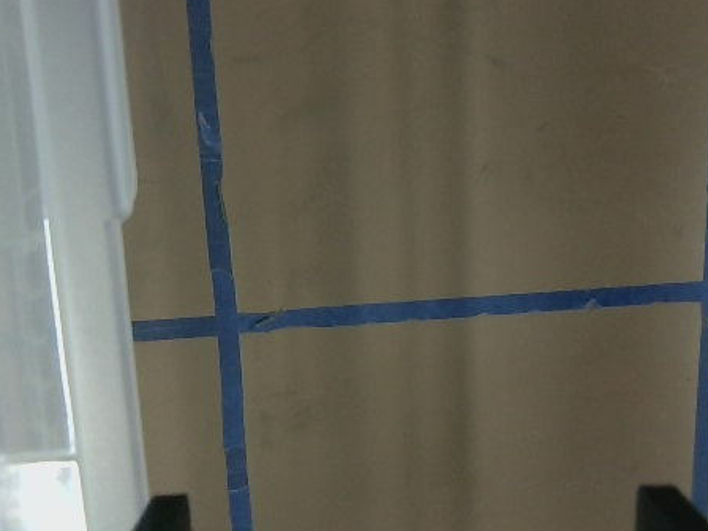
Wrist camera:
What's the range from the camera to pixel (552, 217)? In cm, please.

35

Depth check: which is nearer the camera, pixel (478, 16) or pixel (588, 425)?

pixel (478, 16)

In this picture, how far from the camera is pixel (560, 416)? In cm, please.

37

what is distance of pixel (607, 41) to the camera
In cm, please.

33

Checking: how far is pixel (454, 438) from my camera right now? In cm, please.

37

